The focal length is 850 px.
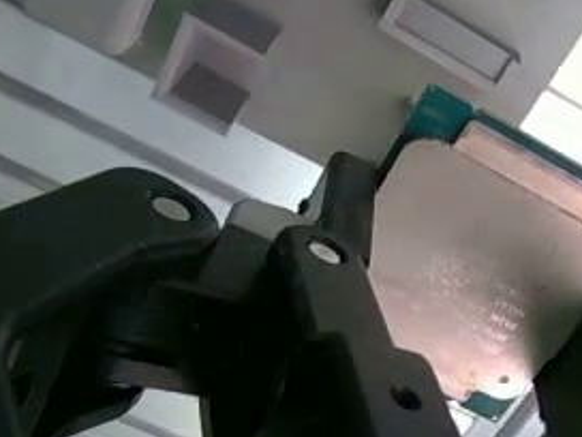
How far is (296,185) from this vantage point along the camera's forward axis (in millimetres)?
403

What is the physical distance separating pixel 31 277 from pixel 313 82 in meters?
0.297

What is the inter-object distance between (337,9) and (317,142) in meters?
0.059

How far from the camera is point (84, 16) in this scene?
232 mm

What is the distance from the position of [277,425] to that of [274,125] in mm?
301

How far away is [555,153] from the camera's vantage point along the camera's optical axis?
0.135 meters

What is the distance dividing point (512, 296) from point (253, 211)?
4.8 centimetres

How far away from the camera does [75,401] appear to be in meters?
0.102

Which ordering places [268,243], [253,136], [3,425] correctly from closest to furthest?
[3,425]
[268,243]
[253,136]

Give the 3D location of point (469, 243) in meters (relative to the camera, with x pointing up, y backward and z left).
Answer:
(-0.004, -0.138, -0.030)

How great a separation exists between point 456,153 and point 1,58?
0.315 meters

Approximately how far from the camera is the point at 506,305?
14.2 cm

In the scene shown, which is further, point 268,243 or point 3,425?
point 268,243

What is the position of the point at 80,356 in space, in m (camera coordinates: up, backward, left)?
(-0.016, -0.103, 0.024)

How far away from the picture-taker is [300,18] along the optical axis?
363 millimetres

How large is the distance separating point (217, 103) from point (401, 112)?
7.9cm

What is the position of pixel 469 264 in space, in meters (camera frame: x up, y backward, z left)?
(-0.008, -0.140, -0.030)

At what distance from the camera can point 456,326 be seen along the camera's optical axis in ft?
0.478

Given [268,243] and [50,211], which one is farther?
[268,243]

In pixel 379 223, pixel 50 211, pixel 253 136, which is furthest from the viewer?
pixel 253 136

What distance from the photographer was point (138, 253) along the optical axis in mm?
96

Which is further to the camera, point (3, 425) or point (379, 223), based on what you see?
point (379, 223)

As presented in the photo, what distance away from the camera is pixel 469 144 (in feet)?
0.432
